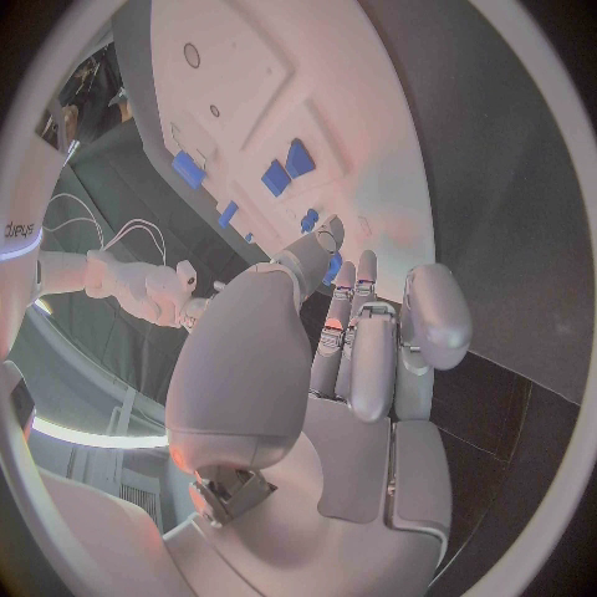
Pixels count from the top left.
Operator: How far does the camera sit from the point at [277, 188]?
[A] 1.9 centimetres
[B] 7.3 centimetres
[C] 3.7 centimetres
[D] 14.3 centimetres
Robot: D
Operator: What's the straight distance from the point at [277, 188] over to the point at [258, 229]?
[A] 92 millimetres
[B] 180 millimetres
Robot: B
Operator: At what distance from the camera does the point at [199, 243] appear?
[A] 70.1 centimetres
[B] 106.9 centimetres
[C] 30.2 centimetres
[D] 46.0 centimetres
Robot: B
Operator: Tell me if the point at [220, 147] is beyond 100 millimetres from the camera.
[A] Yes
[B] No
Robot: A
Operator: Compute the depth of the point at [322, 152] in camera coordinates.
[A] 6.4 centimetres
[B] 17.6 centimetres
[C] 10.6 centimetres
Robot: C
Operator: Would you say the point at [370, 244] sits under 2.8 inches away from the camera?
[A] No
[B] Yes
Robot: A
